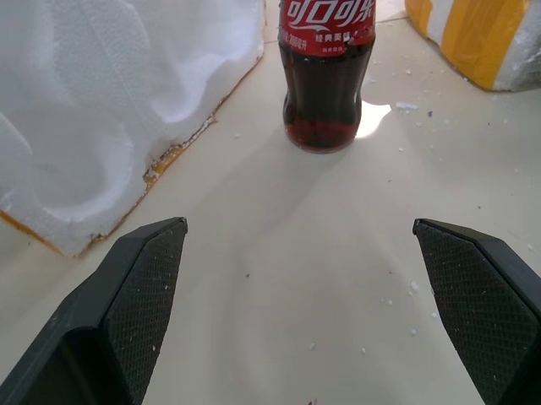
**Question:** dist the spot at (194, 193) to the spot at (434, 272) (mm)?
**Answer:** approximately 176 millimeters

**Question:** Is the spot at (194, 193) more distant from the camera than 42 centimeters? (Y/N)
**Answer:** N

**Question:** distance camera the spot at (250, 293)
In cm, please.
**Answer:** approximately 18.6 centimeters

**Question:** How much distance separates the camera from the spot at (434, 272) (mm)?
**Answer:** approximately 92 millimeters

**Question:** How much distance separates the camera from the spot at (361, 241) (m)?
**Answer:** approximately 0.198 meters

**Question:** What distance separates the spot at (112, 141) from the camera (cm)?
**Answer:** approximately 21.1 centimeters

